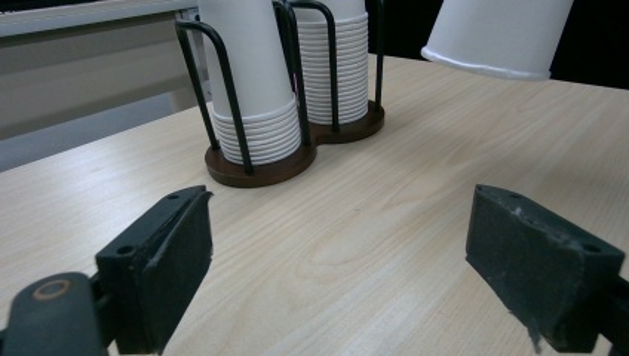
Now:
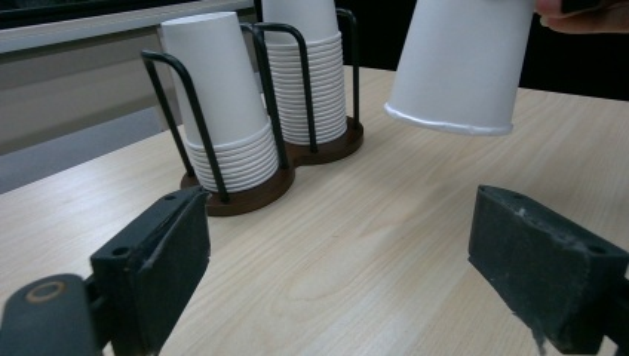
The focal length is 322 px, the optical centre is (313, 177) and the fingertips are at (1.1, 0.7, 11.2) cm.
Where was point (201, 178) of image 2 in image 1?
[225, 150]
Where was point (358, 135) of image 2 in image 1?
[379, 117]
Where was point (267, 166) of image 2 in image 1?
[291, 141]
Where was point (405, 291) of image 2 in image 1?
[426, 260]
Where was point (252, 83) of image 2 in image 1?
[282, 59]
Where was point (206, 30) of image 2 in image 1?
[241, 0]
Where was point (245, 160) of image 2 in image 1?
[271, 134]
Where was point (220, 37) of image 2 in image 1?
[254, 9]
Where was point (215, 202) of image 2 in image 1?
[240, 173]
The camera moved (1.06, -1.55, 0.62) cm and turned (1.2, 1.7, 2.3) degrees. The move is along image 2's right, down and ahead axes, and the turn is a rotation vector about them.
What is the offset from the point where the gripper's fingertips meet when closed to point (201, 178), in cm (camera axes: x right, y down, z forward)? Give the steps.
Same point in image 1: (225, 150)
Lens distortion: small
With the camera's turn undone = (225, 150) rotated by (-1.2, -1.7, -2.3) degrees = (214, 160)
Shift in y = 160 - 178 = -18 px
Pixels from centre = 160 - 177 = -17 px
Depth = (focal length · move down - pixels from centre · move ahead) / shift = (322 · (-1.55) - (-17) · 0.62) / (-18) = (-499.1 - (-10.54)) / (-18) = -488.56 / (-18) = 27.1 cm
Right of the camera = (x - centre x) · depth / focal length = (201 - 313) · 27.1 / 322 = -9.4 cm
Down from the camera = (y - centre y) · depth / focal length = (178 - 177) · 27.1 / 322 = 0.1 cm
From the fingertips = (right, down, depth) - fingertips = (-9.4, 0.1, 27.1) - (1.1, 0.7, 11.2) = (-10.5, -0.6, 15.9) cm
Between the fingers? no
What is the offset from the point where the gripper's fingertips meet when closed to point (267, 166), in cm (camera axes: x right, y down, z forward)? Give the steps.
Same point in image 1: (291, 141)
Lens distortion: small
With the camera's turn undone = (291, 141) rotated by (-1.2, -1.7, -2.3) degrees = (280, 149)
Shift in y = 149 - 166 = -17 px
Pixels from centre = 149 - 177 = -28 px
Depth = (focal length · move down - pixels from centre · move ahead) / shift = (322 · (-1.55) - (-28) · 0.62) / (-17) = (-499.1 - (-17.36)) / (-17) = -481.74 / (-17) = 28.3 cm
Right of the camera = (x - centre x) · depth / focal length = (267 - 313) · 28.3 / 322 = -4.0 cm
Down from the camera = (y - centre y) · depth / focal length = (166 - 177) · 28.3 / 322 = -1.0 cm
From the fingertips = (right, down, depth) - fingertips = (-4.0, -1.0, 28.3) - (1.1, 0.7, 11.2) = (-5.1, -1.7, 17.1) cm
Between the fingers? no
